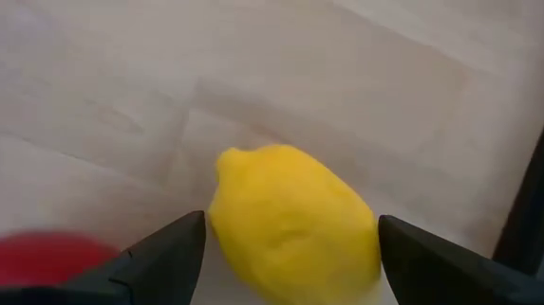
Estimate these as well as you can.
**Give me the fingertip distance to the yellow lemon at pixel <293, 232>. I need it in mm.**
Approx. 14 millimeters.

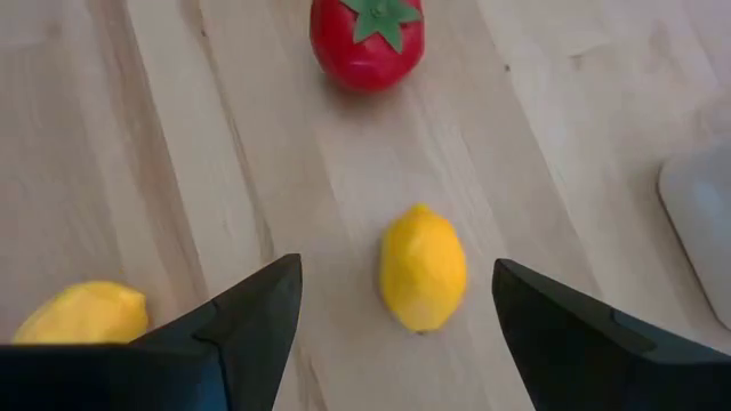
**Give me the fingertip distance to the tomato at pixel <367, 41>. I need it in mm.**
Approx. 135 millimeters.

